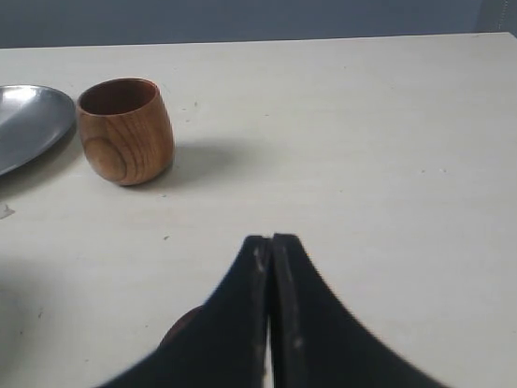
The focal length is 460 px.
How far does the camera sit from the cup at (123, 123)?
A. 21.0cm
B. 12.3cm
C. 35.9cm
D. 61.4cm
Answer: C
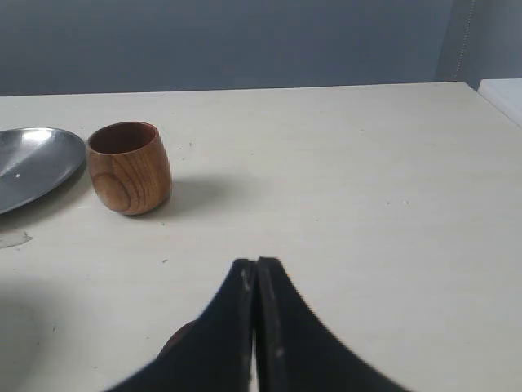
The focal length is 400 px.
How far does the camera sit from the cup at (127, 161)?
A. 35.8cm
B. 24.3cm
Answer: A
